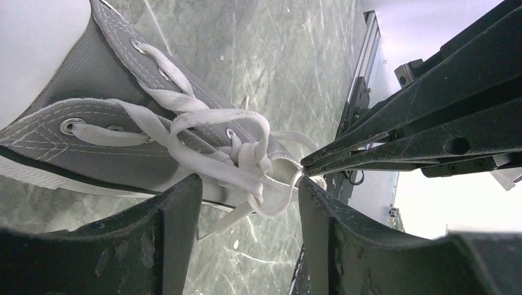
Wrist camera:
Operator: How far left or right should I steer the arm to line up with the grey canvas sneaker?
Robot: 5.8 cm to the left
